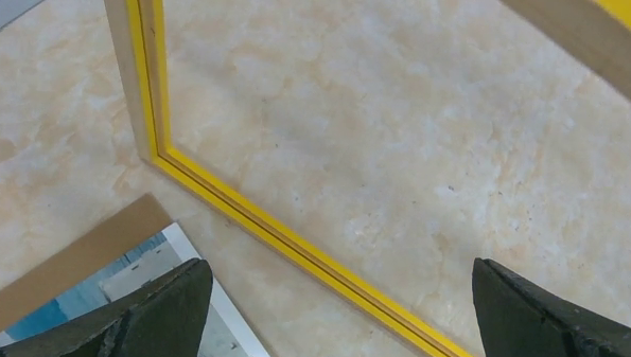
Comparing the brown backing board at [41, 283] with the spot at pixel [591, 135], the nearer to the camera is the brown backing board at [41, 283].
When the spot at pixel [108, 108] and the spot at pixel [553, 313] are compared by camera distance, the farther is the spot at pixel [108, 108].
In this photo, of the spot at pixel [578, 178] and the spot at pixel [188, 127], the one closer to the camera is the spot at pixel [188, 127].
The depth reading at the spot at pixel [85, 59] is 0.427 metres.
